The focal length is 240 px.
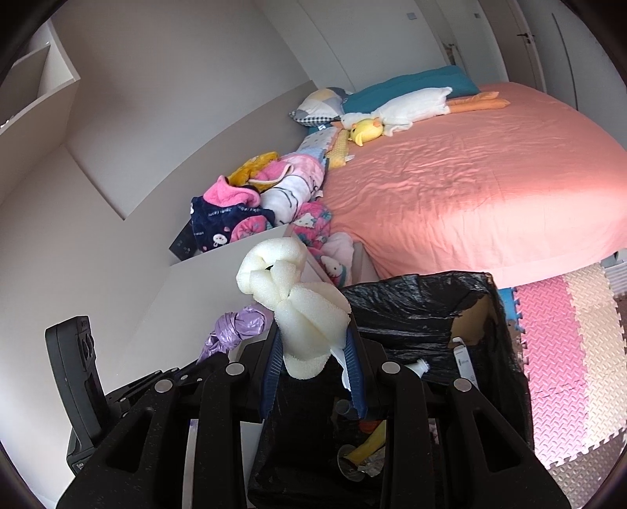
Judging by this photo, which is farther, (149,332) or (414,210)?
(414,210)

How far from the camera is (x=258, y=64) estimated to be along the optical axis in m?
1.286

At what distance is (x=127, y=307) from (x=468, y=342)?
33.42 inches

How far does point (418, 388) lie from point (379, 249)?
76.0 cm

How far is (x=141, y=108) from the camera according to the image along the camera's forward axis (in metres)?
0.580

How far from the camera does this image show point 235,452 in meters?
0.045

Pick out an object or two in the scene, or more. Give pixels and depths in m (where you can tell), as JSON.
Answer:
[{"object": "purple bag", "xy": [235, 329], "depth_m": 0.194}, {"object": "pink sheet", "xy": [470, 188], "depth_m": 0.648}, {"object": "white bottle", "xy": [419, 367]}, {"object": "knotted white foam strip", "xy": [298, 298], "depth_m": 0.113}]

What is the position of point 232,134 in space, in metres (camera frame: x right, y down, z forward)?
(-0.401, -0.640, 1.020)

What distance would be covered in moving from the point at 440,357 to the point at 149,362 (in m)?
0.590

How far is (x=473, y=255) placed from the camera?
684 millimetres

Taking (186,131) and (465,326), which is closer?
(465,326)

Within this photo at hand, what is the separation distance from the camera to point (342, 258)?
0.712m

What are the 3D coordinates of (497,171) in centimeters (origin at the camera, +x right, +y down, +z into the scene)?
(65.1, -32.5, 61.9)

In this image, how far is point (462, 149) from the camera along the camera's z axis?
78.9 cm

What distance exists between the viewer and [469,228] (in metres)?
0.639

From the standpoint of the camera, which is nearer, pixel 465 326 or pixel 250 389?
pixel 250 389

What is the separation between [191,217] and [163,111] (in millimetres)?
488

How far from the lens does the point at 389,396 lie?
6.7 cm
